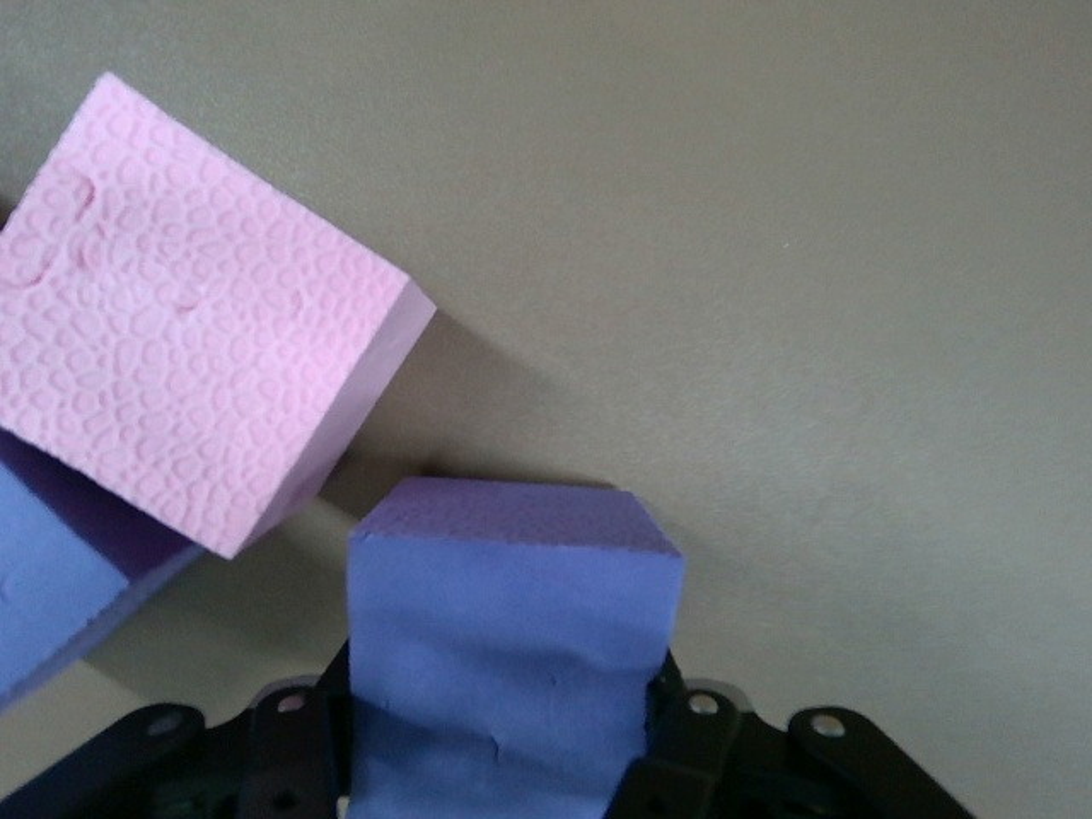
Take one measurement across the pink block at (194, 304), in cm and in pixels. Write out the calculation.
Physical size ~ 5.8 cm
Edge pixels: (85, 471), (272, 187)
Apparent size = sqrt((272 - 85)**2 + (471 - 187)**2) = 340 px
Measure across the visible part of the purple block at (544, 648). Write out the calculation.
Physical size ~ 5.8 cm
Edge pixels: (352, 648), (666, 648)
Apparent size = 666 - 352 = 314 px
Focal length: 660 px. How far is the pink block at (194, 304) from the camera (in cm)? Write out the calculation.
Depth = focal length * physical size / apparent size = 660 * 5.8 / 340 = 11.3 cm
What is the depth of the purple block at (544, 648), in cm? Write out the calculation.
Depth = focal length * physical size / apparent size = 660 * 5.8 / 314 = 12.2 cm
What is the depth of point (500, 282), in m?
0.176
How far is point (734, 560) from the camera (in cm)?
18.9
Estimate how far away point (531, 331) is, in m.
0.178
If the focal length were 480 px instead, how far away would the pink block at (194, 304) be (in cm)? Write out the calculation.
Depth = focal length * physical size / apparent size = 480 * 5.8 / 340 = 8.2 cm
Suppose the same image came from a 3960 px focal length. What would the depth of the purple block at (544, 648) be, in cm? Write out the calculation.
Depth = focal length * physical size / apparent size = 3960 * 5.8 / 314 = 73.1 cm
